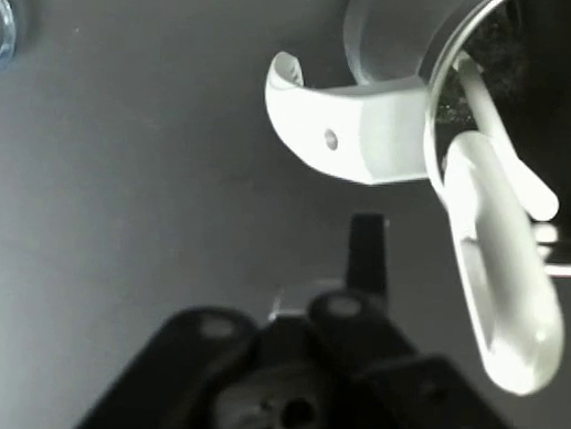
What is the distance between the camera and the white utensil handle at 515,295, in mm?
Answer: 159 mm or so.
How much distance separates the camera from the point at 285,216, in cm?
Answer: It's 45.7 cm away.
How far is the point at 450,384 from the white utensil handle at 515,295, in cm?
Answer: Roughly 6.7 cm in a straight line.
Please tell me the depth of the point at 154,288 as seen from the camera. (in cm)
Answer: Maybe 47.2 cm.
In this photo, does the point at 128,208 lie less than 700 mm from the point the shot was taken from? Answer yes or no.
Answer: yes
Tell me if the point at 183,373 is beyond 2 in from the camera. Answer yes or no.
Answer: yes
